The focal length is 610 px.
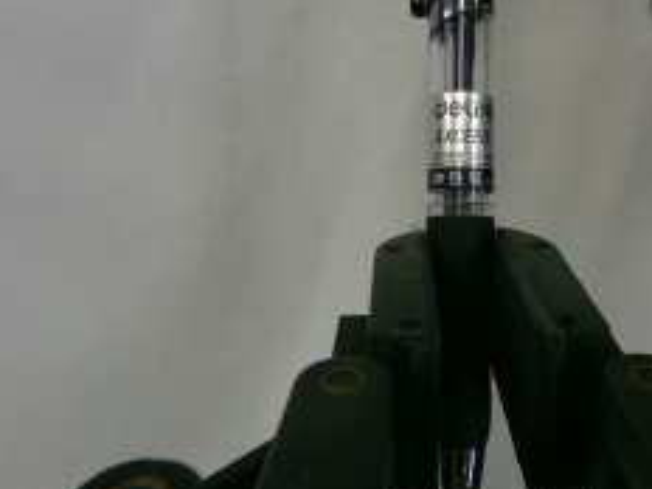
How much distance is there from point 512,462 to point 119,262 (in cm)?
12.4

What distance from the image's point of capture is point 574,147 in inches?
7.04

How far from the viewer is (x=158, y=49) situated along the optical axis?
18.1 centimetres

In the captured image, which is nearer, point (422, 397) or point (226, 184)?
point (422, 397)

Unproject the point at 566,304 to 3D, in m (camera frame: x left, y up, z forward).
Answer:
(-0.030, -0.008, 0.073)

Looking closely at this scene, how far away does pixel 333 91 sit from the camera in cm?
18.0

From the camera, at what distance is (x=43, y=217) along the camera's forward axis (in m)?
0.18

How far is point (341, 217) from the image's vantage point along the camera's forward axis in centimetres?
17.7

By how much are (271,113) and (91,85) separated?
0.05 m

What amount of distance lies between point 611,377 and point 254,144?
13.3cm

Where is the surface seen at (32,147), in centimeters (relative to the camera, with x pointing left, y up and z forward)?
(7.9, 2.7, 17.9)

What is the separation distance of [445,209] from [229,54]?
4.51 inches

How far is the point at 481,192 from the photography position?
8.7cm

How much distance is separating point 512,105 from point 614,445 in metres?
0.14

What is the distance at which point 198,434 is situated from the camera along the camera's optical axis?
0.17 m

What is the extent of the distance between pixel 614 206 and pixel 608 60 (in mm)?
47

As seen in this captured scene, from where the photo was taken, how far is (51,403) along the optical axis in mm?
172

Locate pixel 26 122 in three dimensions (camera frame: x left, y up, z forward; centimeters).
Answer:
(8.1, 3.4, 17.9)

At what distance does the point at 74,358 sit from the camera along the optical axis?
174 millimetres

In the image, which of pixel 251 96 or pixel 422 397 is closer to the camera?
pixel 422 397
